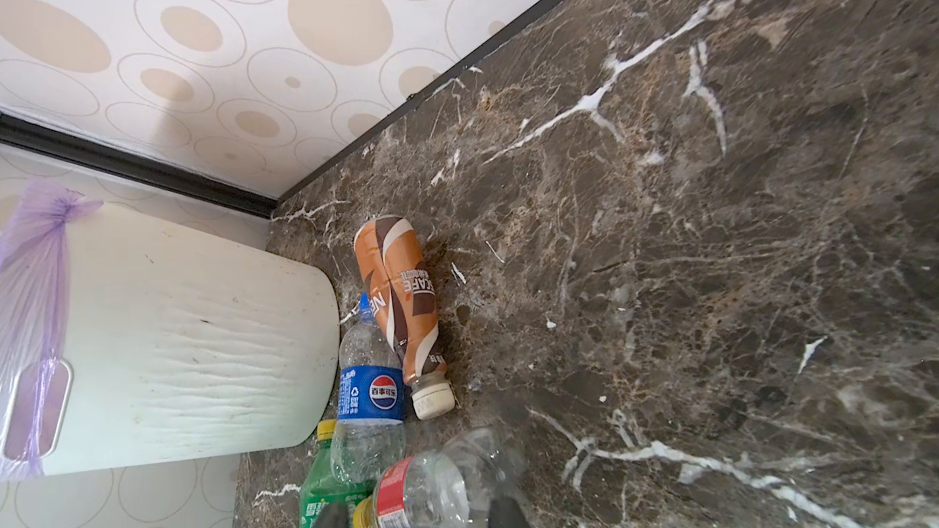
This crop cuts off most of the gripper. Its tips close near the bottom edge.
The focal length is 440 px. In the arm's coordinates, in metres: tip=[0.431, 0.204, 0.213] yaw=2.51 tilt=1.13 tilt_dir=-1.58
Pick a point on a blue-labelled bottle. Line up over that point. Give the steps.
Blue-labelled bottle: pixel (367, 448)
Spot straight below the gripper: (734, 480)
Gap right in the picture ≈ -0.240 m
Gap up in the picture ≈ 0.014 m
Picture right, in the arm's axes = (cos(yaw), sin(yaw)) = (cos(2.51), sin(2.51)) = (-0.807, 0.590)
Picture up, in the arm's axes = (-sin(yaw), cos(yaw)) = (-0.590, -0.807)
Move = gap right × picture right + gap up × picture up = -0.240 × (-0.807, 0.590) + 0.014 × (-0.590, -0.807) = (0.185, -0.153) m
Goal = tip + move = (0.431, 0.204) + (0.185, -0.153) = (0.616, 0.051) m
Distance to move = √(0.185² + (-0.153)²) = 0.240 m
Lined up already (within 0.02 m)? 0.240 ≥ 0.02, so no
